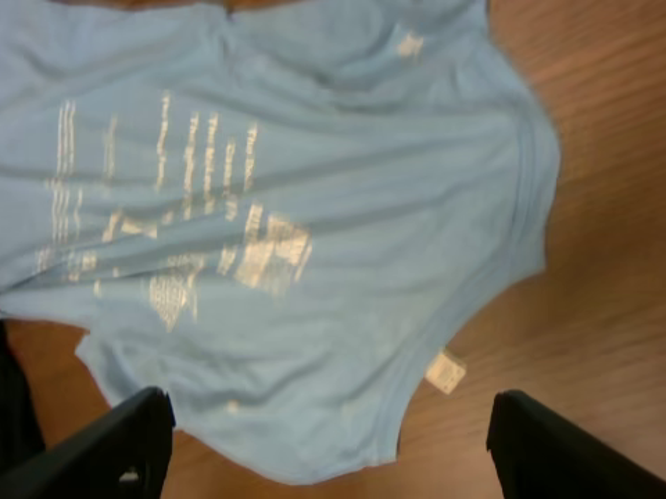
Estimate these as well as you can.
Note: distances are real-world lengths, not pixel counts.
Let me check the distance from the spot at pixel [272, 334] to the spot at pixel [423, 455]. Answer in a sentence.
I'd say 16.3 centimeters.
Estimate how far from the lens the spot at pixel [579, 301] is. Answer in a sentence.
The camera is 30.5 centimeters from the spot at pixel [579, 301].
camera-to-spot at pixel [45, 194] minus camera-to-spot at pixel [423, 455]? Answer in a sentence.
The gap is 10.9 centimeters.
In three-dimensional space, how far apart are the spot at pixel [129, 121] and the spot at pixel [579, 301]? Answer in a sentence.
It comes to 40.7 centimeters.
